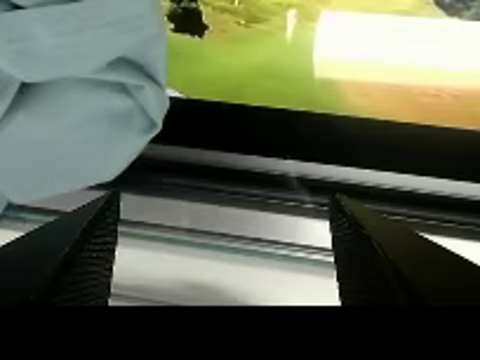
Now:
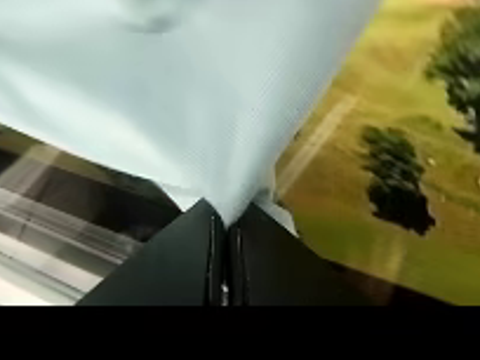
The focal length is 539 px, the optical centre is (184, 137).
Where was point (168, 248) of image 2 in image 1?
on the gripper
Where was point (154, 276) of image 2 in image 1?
on the gripper
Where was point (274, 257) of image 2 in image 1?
on the gripper
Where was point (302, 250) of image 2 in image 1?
on the gripper
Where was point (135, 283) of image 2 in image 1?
on the gripper
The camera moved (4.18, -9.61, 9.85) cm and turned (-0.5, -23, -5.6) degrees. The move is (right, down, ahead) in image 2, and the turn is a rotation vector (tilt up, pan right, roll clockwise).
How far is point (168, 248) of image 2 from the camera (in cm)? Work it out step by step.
Same point in image 1: it moves with the camera, so can't triangulate
Depth by eye ≈ 12.6 cm
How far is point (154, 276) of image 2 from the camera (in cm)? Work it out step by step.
Same point in image 1: it moves with the camera, so can't triangulate
Depth by eye ≈ 11.4 cm
